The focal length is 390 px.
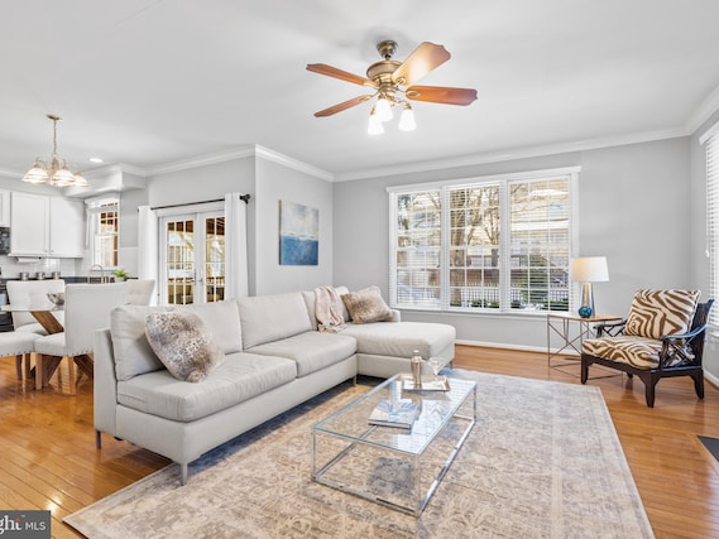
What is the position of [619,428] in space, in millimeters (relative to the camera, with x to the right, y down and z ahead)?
(1833, 1120, 2675)

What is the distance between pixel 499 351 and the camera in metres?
5.06

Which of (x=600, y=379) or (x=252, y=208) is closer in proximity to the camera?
(x=600, y=379)

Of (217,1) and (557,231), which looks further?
(557,231)

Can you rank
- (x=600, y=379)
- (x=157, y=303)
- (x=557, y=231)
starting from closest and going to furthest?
(x=600, y=379), (x=557, y=231), (x=157, y=303)

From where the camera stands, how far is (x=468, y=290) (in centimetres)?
550

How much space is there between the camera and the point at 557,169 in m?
4.83

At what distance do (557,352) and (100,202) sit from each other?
748 cm

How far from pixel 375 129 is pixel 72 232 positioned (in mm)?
6453

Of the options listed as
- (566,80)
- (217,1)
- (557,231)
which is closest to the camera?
(217,1)

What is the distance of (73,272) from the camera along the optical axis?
7.02 metres

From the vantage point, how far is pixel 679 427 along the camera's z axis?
2.68 metres

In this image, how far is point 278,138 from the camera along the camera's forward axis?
15.2 feet

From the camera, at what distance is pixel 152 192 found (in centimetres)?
600

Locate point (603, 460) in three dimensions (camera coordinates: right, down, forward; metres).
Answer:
(1.43, 1.12, 2.23)

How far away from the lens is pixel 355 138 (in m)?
4.67

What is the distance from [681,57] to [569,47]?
928 mm

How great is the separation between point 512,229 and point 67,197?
7242mm

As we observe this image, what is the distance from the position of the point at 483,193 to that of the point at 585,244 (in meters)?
1.46

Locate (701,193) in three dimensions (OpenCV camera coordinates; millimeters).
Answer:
(3556, -787, 3927)

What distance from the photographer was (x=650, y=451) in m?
2.34

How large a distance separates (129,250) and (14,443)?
415cm

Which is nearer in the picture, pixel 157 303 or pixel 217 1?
pixel 217 1
